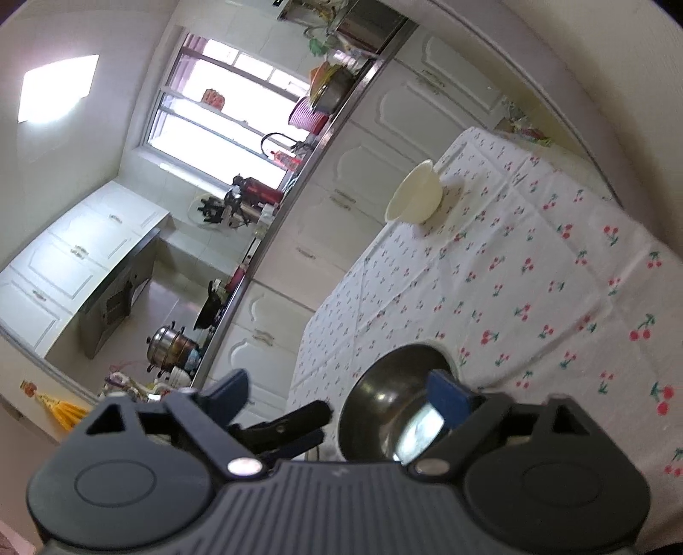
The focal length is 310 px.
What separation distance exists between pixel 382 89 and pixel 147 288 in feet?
6.19

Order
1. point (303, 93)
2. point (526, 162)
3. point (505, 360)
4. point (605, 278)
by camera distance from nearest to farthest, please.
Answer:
point (605, 278)
point (505, 360)
point (526, 162)
point (303, 93)

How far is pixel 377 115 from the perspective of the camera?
1250 millimetres

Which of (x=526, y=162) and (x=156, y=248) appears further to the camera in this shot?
(x=156, y=248)

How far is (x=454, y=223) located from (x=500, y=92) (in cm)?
128.7

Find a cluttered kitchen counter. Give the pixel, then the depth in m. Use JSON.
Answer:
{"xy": [258, 244], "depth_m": 1.873}

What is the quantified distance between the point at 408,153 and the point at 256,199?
100.9cm

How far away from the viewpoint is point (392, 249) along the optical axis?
1.554 ft

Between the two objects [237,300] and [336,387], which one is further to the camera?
[237,300]

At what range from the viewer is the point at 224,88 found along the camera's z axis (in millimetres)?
1678

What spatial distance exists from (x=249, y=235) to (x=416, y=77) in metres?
1.48

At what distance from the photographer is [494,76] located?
2.509 ft

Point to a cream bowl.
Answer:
(414, 197)

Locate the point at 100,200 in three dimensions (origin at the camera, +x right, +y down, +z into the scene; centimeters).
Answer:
(-163.7, -68.0, 166.9)

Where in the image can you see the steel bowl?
[384,404]

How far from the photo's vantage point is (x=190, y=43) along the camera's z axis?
4.766ft

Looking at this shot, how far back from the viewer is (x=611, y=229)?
142mm

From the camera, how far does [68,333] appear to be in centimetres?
115.5

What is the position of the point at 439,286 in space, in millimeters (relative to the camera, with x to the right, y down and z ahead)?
(98, -13, 306)

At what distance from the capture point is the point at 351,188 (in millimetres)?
1480
